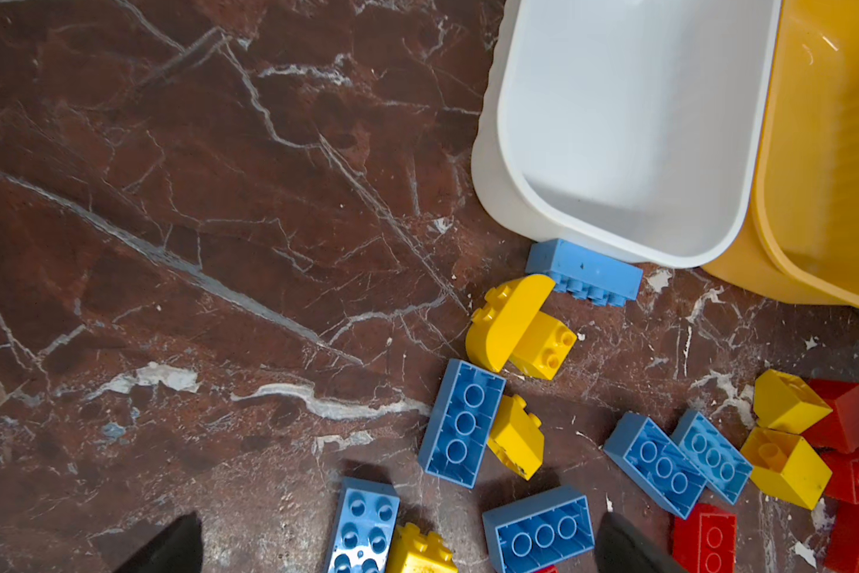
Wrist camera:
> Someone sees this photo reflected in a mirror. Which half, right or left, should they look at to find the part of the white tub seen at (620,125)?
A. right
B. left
B
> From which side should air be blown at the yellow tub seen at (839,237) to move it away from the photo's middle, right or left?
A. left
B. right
A
